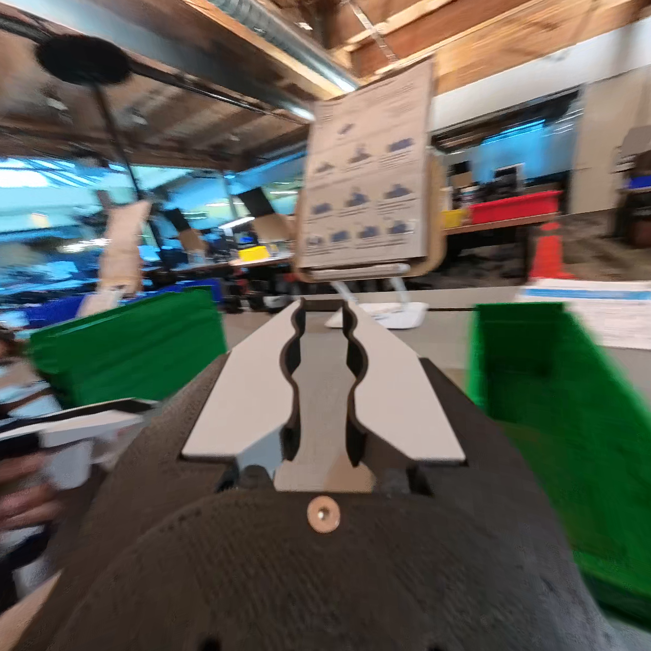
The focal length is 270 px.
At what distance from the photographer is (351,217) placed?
1.931 ft

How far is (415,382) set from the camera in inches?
3.29

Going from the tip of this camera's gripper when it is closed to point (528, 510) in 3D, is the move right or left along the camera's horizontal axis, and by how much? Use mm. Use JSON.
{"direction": "right", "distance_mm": 40}

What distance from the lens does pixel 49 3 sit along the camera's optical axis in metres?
1.645

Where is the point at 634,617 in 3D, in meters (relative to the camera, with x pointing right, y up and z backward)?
(0.164, -0.155, -0.145)

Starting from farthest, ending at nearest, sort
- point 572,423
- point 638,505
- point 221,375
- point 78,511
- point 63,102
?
1. point 63,102
2. point 78,511
3. point 572,423
4. point 638,505
5. point 221,375

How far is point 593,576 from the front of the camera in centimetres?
14.6

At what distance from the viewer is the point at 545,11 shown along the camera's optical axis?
4246 millimetres

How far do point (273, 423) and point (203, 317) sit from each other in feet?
1.842

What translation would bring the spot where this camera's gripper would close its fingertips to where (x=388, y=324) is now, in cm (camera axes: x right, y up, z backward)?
(14.4, -1.2, -47.6)

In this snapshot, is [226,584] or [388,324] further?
[388,324]

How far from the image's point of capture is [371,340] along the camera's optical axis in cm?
10.2

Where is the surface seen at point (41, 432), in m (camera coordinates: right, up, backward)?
(-0.227, -0.086, -0.218)

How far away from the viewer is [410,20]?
408.9 cm

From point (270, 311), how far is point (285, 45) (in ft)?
11.252

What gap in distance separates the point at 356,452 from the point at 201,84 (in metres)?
5.989

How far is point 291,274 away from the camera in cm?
248.5

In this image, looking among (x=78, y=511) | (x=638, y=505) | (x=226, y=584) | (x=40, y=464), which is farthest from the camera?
(x=78, y=511)

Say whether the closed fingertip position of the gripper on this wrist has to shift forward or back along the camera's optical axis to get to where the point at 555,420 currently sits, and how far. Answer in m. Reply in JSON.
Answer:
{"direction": "forward", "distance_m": 0.147}

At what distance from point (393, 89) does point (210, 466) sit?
792 mm

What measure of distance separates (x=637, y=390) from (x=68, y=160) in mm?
7323

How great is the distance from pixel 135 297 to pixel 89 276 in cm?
497.4

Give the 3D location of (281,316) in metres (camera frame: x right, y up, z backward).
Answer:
(-0.019, 0.004, -0.115)

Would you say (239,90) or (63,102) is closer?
(239,90)

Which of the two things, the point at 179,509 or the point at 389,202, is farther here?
the point at 389,202

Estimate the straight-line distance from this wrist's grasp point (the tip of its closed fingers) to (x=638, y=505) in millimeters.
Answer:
233

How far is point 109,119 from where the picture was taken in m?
1.446
